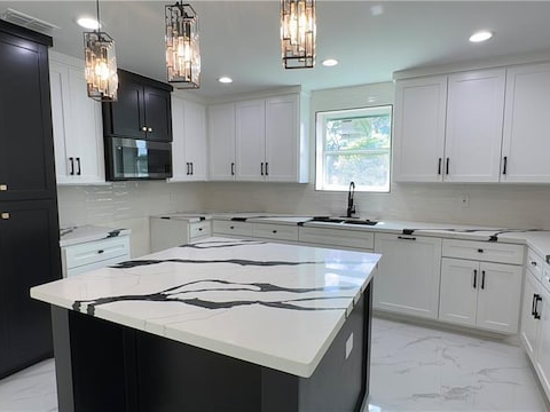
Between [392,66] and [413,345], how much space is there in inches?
98.7

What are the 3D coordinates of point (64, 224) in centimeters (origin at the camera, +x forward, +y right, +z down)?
(315, -200, 18)

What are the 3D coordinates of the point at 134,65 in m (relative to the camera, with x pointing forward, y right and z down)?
(3.12, -1.33, -1.33)

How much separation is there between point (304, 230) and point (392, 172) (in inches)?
45.2

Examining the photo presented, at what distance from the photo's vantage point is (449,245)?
113 inches

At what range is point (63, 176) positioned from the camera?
2.81 metres

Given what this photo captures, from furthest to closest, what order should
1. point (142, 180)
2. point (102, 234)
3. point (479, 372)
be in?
1. point (142, 180)
2. point (102, 234)
3. point (479, 372)

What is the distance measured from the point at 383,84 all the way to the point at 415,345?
267cm

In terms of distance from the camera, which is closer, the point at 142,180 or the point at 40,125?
the point at 40,125

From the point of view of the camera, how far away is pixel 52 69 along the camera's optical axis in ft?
8.78

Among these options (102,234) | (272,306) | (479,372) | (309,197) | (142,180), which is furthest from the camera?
(309,197)

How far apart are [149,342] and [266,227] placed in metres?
2.35

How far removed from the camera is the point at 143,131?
11.5ft

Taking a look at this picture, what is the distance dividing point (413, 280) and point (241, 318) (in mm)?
2400

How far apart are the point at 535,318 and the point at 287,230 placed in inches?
88.5

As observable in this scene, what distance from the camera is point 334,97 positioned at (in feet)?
12.9

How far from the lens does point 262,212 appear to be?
4533mm

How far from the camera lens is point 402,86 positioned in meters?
3.24

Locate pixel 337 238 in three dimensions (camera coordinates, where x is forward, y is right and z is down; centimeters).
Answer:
(336, 64, 33)

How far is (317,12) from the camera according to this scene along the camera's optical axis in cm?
206

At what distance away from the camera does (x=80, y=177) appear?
9.71 ft

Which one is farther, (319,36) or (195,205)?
(195,205)
